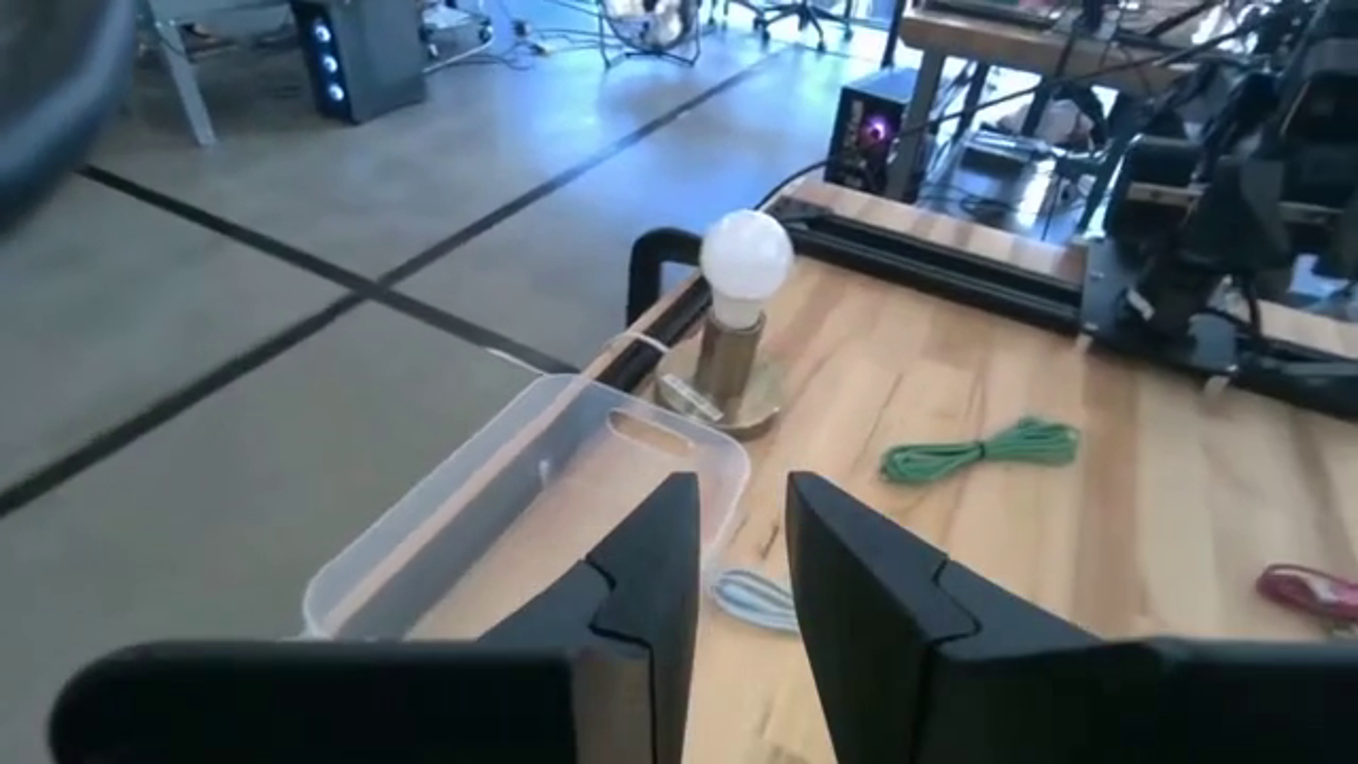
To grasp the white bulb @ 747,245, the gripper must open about 5.5 cm.
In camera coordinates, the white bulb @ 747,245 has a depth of 42.7 cm.
